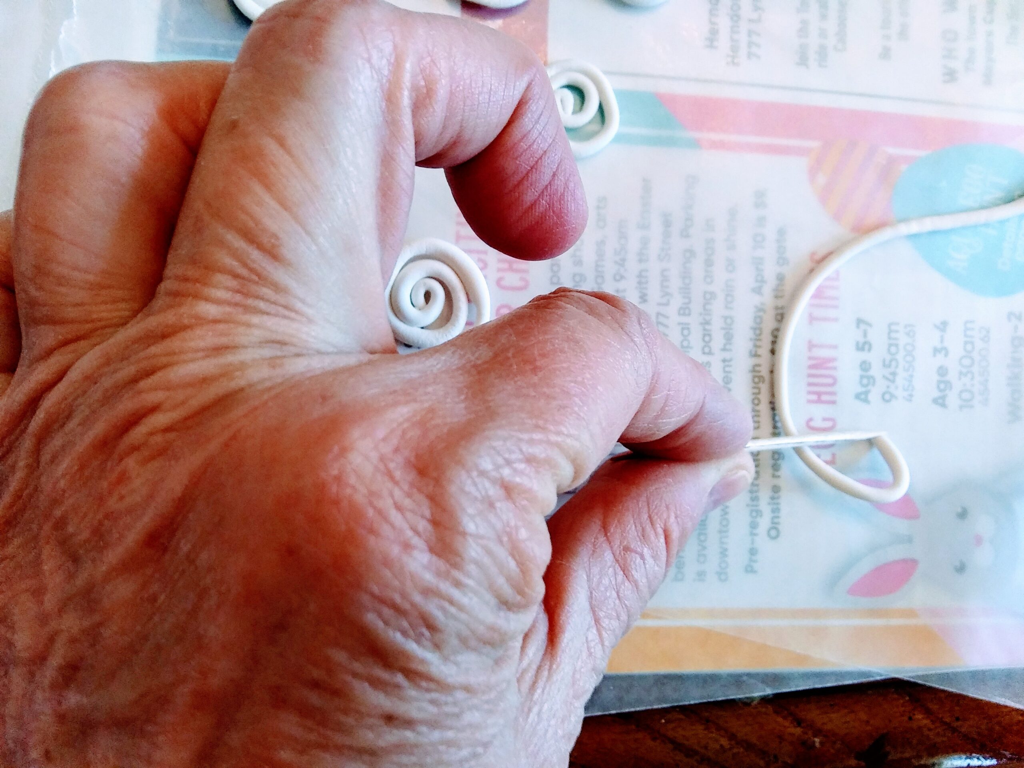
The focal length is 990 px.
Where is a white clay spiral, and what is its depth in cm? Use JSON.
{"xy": [434, 293], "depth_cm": 17.2}
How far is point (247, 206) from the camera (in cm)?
10.4
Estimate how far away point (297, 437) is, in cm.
9.8
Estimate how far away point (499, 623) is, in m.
0.103
